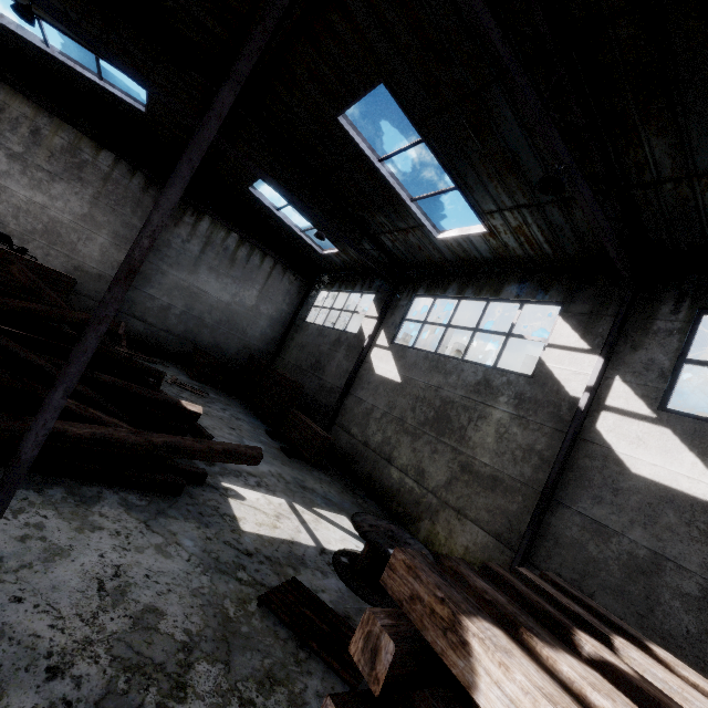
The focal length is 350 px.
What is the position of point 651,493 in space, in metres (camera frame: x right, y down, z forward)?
(5.06, 2.38, 6.03)

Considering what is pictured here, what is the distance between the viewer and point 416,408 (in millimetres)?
10789

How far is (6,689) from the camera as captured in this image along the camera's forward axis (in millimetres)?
2320

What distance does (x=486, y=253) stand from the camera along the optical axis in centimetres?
1040

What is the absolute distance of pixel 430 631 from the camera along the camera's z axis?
1.74 m

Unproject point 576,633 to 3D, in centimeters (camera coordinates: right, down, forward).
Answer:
(134, 168, 212)

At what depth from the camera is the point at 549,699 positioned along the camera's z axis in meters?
1.34

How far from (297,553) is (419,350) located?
303 inches

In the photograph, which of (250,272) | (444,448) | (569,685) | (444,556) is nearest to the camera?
(569,685)

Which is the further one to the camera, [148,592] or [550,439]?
[550,439]

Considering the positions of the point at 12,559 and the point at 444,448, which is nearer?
the point at 12,559

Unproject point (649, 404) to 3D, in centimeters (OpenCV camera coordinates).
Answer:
(548, 93, 655)

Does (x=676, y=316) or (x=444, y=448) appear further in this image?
(x=444, y=448)

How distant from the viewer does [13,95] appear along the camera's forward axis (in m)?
13.3

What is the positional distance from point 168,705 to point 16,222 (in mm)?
18197

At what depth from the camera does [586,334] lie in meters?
7.92

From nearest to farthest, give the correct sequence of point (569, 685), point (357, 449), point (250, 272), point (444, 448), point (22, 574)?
point (569, 685)
point (22, 574)
point (444, 448)
point (357, 449)
point (250, 272)

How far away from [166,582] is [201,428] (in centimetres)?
445

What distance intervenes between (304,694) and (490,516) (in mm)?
5740

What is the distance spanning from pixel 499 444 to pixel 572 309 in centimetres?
365

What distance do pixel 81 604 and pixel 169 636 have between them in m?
0.82

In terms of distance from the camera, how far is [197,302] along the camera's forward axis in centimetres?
1789

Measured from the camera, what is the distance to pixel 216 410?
1207cm
